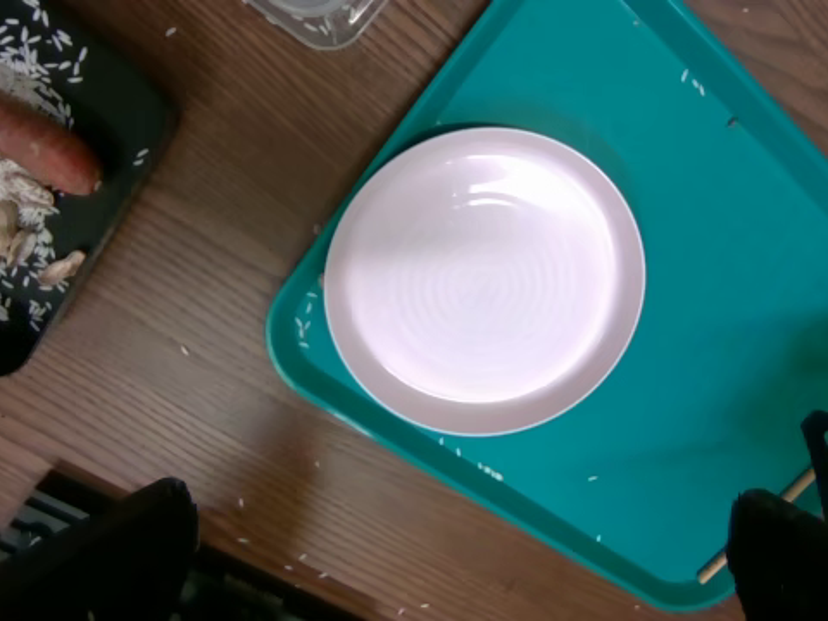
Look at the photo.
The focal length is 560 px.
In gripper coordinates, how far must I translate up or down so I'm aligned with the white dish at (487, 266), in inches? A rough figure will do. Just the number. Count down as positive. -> 2
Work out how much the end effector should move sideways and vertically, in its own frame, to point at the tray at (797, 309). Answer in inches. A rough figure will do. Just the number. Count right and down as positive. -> (9, 4)
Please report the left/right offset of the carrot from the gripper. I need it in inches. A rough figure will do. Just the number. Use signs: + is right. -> -8
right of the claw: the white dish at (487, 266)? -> Yes
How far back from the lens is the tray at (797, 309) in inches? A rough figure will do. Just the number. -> 15
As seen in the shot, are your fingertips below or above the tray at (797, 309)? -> Below
